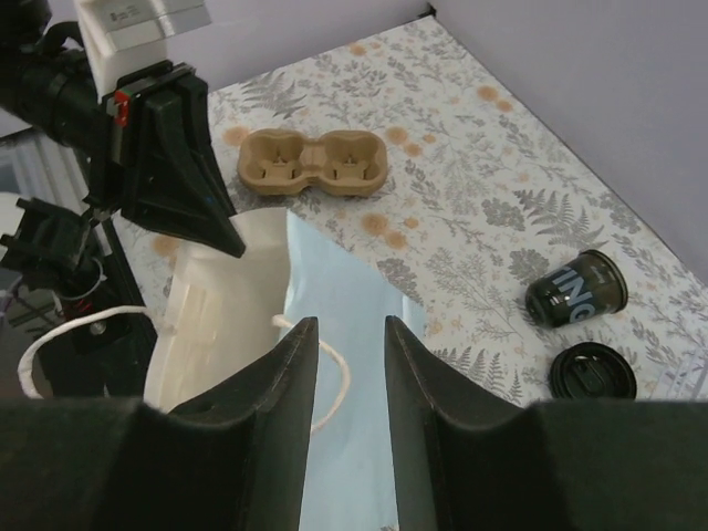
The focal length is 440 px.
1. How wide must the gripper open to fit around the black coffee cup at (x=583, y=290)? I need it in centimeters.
Approx. 7.3 centimeters.
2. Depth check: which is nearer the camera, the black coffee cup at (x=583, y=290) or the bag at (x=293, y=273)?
The bag.
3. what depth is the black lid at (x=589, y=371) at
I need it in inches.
Approx. 20.7 inches.
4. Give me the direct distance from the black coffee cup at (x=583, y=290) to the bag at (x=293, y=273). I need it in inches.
Approx. 16.1 inches.
